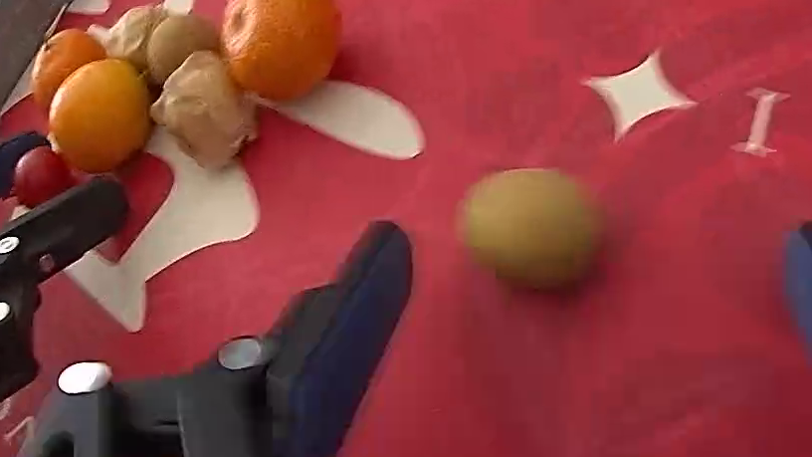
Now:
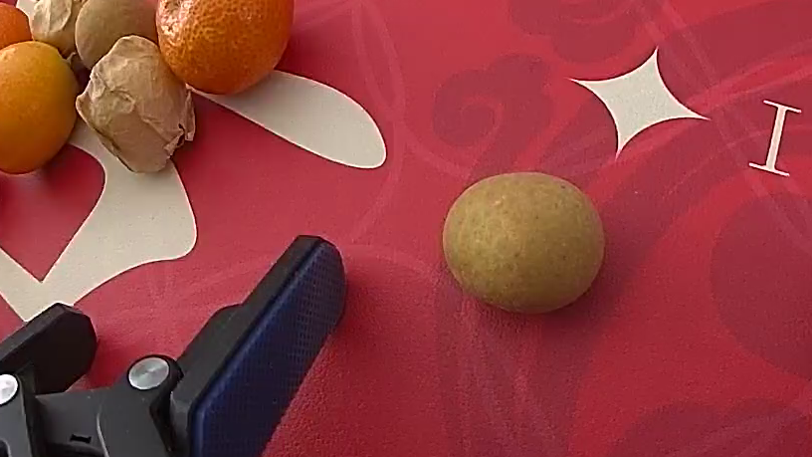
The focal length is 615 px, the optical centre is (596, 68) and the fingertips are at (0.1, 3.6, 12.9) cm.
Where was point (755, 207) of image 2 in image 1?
[739, 182]
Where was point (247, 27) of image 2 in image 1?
[300, 43]
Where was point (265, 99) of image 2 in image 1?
[317, 103]
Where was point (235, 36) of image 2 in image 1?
[290, 50]
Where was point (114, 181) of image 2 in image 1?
[184, 176]
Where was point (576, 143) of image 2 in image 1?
[584, 131]
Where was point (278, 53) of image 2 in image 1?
[328, 65]
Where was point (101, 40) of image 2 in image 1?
[171, 58]
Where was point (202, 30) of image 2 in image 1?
[261, 45]
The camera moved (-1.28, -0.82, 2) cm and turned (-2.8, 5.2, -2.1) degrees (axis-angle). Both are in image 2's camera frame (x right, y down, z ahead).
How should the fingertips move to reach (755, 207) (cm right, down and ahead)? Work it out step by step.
In image 1: (739, 182)
Lens distortion: small
Corrected for the turn = (739, 182) rotated by (2.8, -5.2, 2.1) degrees = (677, 154)
Shift in x = 677 − 755 = -78 px
Pixels from centre = 677 − 596 = 81 px
Depth = (focal length × move right − pixels from centre × move ahead) / shift = (615 × (-1.28) − 81 × 2) / (-78) = (-787.2 − 162) / (-78) = -949.2 / (-78) = 12.2 cm
Right of the camera ≈ 3.3 cm
Down from the camera ≈ 2.9 cm
From the fingertips = (right, down, depth) − fingertips = (3.3, 2.9, 12.2) − (0.1, 3.6, 12.9) = (3.2, -0.7, -0.7) cm
Would the fingertips close on that exact spot? maybe
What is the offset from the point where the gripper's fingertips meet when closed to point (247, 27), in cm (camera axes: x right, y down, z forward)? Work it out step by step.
In image 1: (300, 43)
Lens distortion: significant, but it mostly cancels in the depth
Corrected for the turn = (300, 43) rotated by (2.8, -5.2, 2.1) degrees = (228, -2)
Shift in y = -2 − 27 = -29 px
Pixels from centre = -2 − 68 = -70 px
Depth = (focal length × move down − pixels from centre × move ahead) / shift = (615 × (-0.82) − (-70) × 2) / (-29) = (-504.3 − (-140)) / (-29) = -364.3 / (-29) = 12.6 cm
Right of the camera ≈ -8.1 cm
Down from the camera ≈ -1.0 cm
From the fingertips = (right, down, depth) − fingertips = (-8.1, -1.0, 12.6) − (0.1, 3.6, 12.9) = (-8.2, -4.6, -0.3) cm
Would the fingertips close on that exact spot? no
